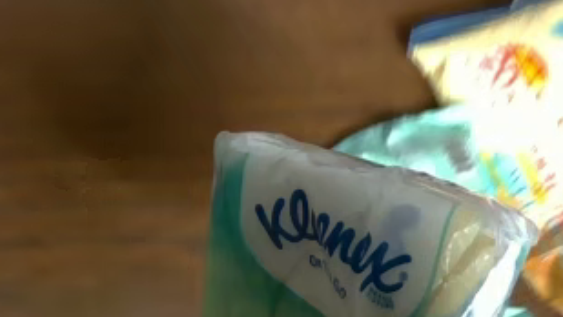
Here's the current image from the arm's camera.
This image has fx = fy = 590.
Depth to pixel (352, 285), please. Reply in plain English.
Pixel (352, 285) sits about 9.1 centimetres away.
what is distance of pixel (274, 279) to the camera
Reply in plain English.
The camera is 10.2 centimetres from pixel (274, 279).
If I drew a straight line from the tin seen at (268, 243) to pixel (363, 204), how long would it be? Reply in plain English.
No tin in view, so I can't say.
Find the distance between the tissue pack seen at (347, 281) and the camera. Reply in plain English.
It's 9.1 centimetres away.
